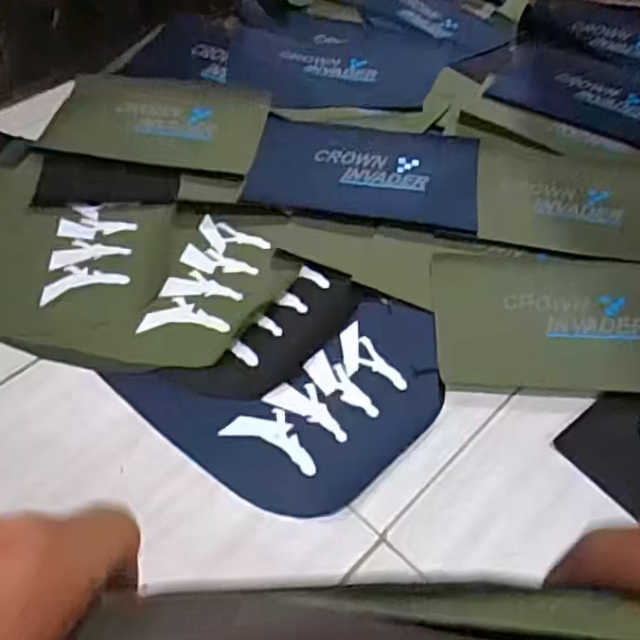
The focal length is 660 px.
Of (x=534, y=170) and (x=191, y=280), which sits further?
(x=534, y=170)

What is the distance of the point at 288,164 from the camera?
0.936 metres

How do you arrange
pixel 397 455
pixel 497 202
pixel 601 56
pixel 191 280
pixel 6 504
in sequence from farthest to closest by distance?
pixel 601 56 → pixel 497 202 → pixel 191 280 → pixel 397 455 → pixel 6 504

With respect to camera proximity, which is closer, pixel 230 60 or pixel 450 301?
pixel 450 301

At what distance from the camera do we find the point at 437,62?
1.105 m

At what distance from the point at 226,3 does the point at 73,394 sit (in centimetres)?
74.2

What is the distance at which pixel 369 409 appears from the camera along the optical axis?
0.698 metres

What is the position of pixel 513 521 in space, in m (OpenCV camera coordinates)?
(0.184, 0.191, 0.626)

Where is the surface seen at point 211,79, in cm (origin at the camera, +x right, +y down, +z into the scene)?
(-17.5, -38.9, 106.3)

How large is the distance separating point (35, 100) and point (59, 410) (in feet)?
1.894

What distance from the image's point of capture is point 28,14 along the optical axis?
967 mm

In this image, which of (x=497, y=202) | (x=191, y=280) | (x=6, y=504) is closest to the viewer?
(x=6, y=504)

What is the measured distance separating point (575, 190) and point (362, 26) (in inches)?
20.40

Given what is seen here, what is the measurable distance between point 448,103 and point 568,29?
0.354 meters

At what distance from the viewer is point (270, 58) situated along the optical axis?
3.558 feet

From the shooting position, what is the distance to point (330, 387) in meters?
0.712

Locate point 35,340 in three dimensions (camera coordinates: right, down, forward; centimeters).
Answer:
(-32.0, 2.3, 74.0)

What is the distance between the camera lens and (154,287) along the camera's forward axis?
2.595ft

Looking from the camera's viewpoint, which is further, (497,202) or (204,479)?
(497,202)

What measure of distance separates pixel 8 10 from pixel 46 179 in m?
0.262

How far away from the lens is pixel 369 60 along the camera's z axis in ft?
3.659

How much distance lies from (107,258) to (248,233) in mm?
179

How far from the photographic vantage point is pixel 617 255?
831 millimetres
